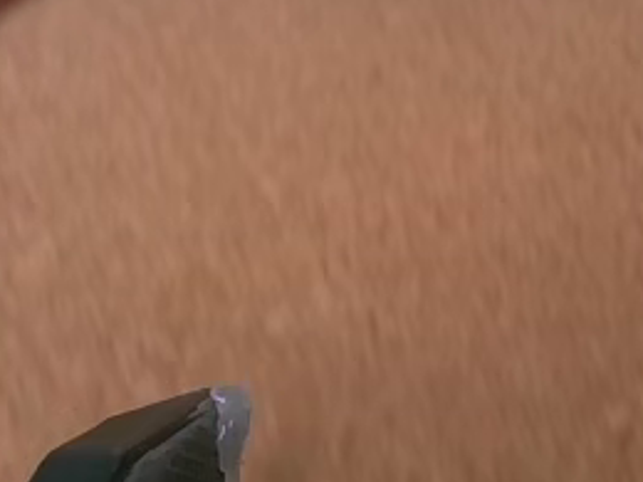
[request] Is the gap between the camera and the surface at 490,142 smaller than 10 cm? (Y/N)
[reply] N.
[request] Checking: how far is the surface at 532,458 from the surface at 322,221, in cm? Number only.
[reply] 6.9
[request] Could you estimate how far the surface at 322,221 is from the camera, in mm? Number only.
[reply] 198
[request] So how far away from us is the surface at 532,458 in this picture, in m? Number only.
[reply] 0.150
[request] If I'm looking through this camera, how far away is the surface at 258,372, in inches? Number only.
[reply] 6.7
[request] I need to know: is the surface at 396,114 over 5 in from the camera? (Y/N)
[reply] Y.
